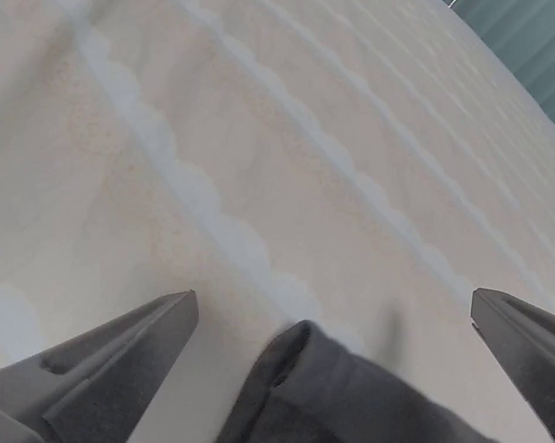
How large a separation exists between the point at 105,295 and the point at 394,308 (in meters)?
0.118

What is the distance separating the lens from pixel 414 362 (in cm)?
13.0

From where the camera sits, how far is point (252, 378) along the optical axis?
0.335ft

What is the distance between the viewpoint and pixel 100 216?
0.328ft

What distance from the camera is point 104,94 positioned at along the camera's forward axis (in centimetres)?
11.5

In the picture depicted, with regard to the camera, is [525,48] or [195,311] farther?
[525,48]

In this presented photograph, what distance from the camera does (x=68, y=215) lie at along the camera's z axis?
0.311ft

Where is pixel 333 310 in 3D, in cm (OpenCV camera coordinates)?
(2.2, 3.7, 12.5)

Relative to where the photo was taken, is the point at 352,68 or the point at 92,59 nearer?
the point at 92,59

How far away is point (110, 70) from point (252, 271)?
0.107 meters

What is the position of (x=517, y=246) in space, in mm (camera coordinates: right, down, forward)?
(202, 32, 216)

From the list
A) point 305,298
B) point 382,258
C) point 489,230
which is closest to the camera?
point 305,298

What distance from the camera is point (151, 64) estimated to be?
131 mm

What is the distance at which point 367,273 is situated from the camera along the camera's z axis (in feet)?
0.461

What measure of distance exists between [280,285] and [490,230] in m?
0.184

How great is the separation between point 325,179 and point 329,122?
4.3 centimetres

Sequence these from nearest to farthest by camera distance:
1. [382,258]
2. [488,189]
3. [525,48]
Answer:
[382,258] < [488,189] < [525,48]

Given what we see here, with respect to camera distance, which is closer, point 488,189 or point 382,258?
point 382,258

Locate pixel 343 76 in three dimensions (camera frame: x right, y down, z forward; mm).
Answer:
(46, -105, 201)

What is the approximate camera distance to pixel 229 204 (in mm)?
124

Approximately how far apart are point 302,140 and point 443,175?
124 millimetres

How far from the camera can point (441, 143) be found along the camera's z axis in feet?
0.743

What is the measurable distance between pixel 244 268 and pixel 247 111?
0.257 feet
